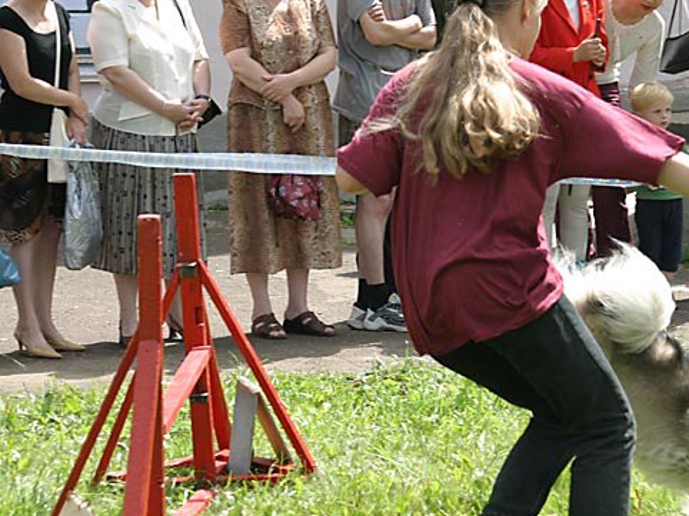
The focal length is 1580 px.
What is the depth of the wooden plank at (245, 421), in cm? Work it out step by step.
Edge pixels: (248, 379), (237, 476)
Physical size ≈ 32.2 cm
Size in the image = sqrt((248 - 237)^2 + (476 - 379)^2) = 98 px
Depth = focal length * physical size / size in the image = 1580 * 32.2 / 98 = 519.1 cm
